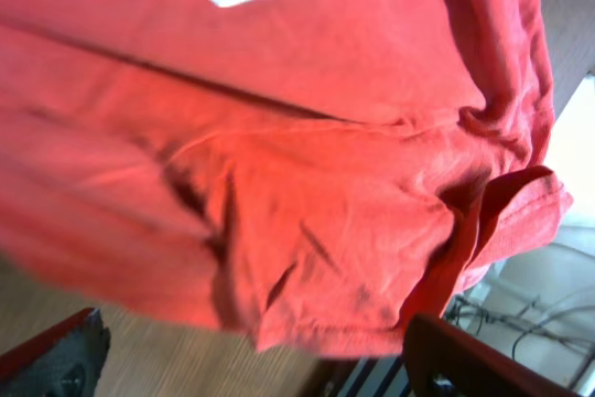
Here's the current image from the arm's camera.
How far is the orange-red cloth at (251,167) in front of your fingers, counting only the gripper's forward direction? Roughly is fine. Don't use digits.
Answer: six centimetres
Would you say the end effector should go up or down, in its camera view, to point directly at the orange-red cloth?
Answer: up
